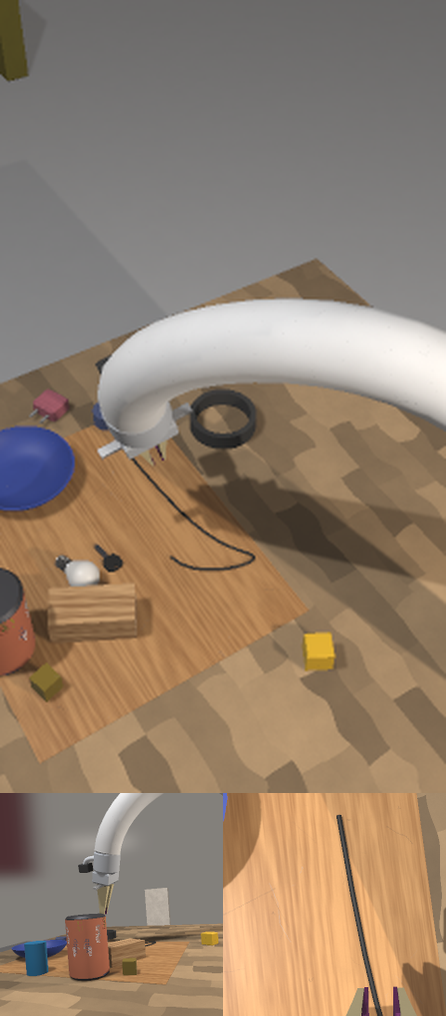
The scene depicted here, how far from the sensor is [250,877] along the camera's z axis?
0.709 ft

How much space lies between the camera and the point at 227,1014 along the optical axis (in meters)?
0.204

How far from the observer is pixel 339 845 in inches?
8.85

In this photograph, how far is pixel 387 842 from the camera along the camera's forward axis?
22.9 centimetres
